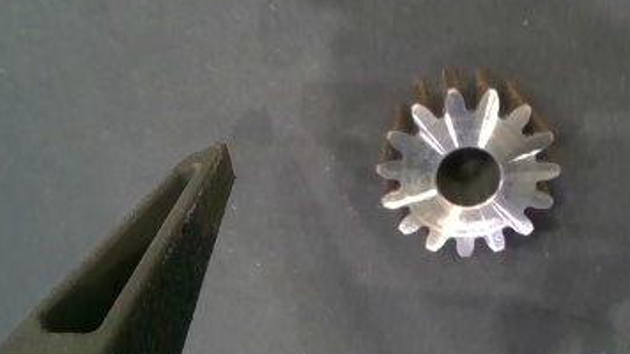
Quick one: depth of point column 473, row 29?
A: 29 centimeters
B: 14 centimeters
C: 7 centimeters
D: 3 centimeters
B
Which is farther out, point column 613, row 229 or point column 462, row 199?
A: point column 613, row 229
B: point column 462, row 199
A
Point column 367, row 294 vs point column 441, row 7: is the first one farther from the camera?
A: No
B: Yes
B
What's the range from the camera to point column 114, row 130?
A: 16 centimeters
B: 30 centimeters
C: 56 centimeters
A
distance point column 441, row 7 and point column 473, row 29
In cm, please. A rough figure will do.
1 centimeter
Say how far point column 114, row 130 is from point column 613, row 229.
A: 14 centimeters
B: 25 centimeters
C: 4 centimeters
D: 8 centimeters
A
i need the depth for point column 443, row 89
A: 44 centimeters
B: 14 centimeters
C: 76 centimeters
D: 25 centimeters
B
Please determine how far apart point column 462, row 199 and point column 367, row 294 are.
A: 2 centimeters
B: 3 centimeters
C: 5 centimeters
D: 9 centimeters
C
